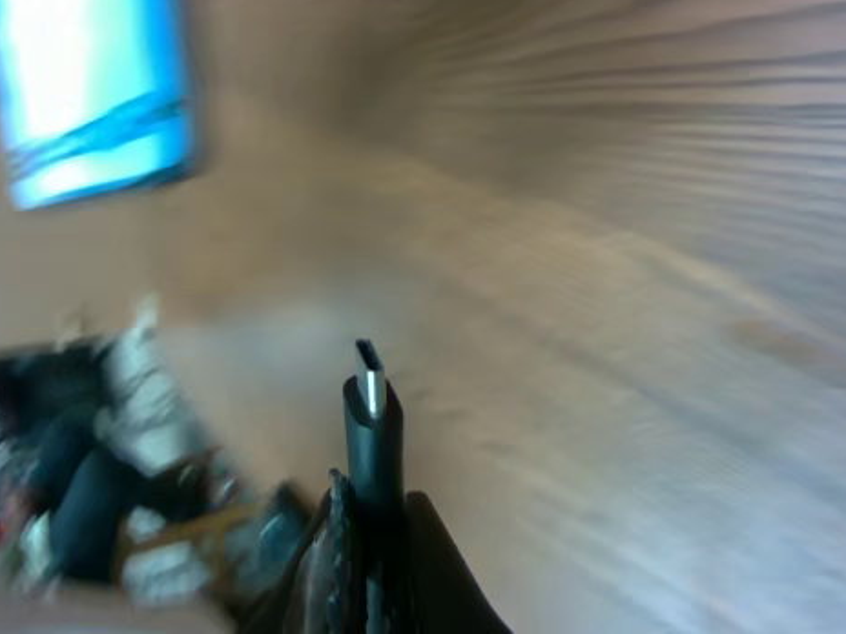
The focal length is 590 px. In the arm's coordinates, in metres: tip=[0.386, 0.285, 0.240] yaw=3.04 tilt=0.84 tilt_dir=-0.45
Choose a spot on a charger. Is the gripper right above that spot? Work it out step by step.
Charger: at (376, 441)
Going straight down, the gripper lands at: (797, 317)
Offset right in the picture ≈ 0.005 m, after correcting for the viewing angle (in raw pixels, the point is left of the landing spot)
Offset up in the picture ≈ 0.018 m, after correcting for the viewing angle (in raw pixels, the point is below the landing spot)
Picture right, in the arm's axes = (cos(yaw), sin(yaw)) = (cos(3.04), sin(3.04)) = (-0.995, 0.101)
Picture up, in the arm's axes = (-sin(yaw), cos(yaw)) = (-0.101, -0.995)
Move = offset right * picture right + offset up * picture up = 0.005 * (-0.995, 0.101) + 0.018 * (-0.101, -0.995) = (-0.007, -0.017) m
New position = tip + move = (0.386, 0.285) + (-0.007, -0.017) = (0.379, 0.268) m
Distance to move = sqrt((-0.007)^2 + (-0.017)^2) = 0.018 m
Lined up (within 0.02 m)? 0.018 < 0.02, so yes
